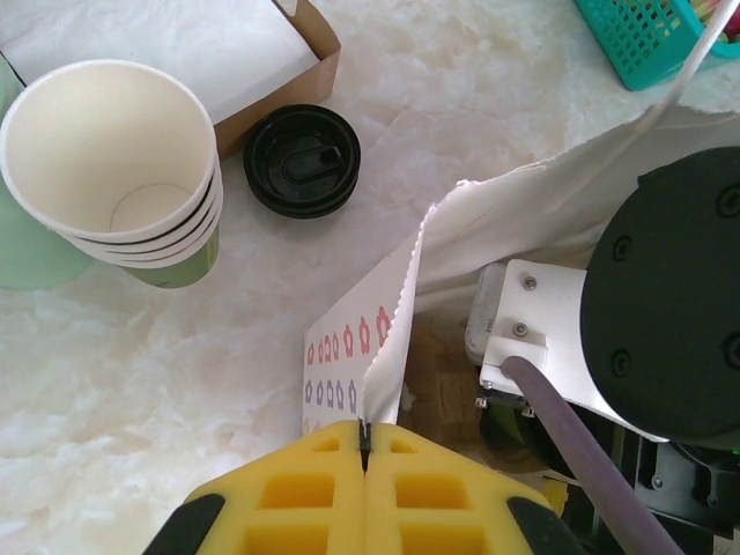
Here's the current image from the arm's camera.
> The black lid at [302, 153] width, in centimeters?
8.7cm
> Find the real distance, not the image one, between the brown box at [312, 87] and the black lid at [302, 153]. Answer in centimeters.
5.6cm
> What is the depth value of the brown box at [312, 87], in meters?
0.371m
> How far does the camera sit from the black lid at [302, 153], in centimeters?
36.7cm
